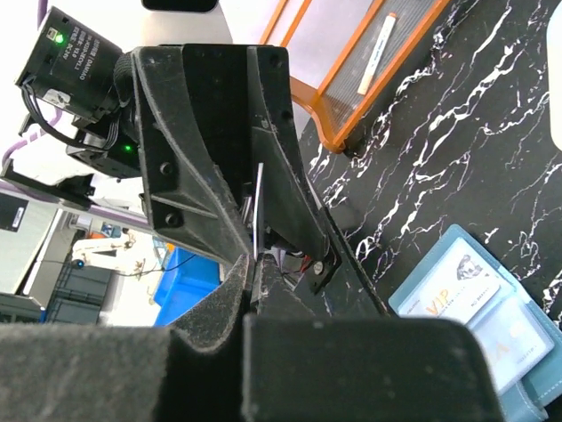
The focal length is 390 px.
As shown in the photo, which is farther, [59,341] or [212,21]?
[212,21]

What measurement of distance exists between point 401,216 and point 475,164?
100 mm

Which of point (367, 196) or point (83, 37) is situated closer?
point (83, 37)

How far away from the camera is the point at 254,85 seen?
0.213 meters

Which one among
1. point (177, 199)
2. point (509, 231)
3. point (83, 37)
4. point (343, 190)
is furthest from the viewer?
point (343, 190)

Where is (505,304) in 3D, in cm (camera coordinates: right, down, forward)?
(16.6, 6.9, 28.4)

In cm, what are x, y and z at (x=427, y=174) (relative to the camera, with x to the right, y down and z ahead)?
(16.0, -4.0, 42.3)

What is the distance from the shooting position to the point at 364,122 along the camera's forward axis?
581 mm

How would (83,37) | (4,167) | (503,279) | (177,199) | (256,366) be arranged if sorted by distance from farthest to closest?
1. (4,167)
2. (503,279)
3. (83,37)
4. (177,199)
5. (256,366)

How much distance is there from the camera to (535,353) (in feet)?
0.792

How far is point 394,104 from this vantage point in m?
0.525

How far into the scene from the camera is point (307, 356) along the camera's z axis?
3.2 centimetres

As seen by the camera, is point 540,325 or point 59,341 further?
point 540,325

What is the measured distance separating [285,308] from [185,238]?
134 millimetres

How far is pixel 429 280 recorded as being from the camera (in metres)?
0.350

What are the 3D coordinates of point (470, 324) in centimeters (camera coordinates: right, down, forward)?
(15.0, 8.9, 30.3)

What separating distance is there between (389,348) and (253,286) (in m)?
0.076

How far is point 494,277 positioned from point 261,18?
0.570 meters

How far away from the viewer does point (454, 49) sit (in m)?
0.447

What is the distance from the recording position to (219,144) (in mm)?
217

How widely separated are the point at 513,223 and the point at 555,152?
6.2 centimetres

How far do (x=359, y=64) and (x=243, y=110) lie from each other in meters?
0.452

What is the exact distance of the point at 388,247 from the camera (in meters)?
0.442
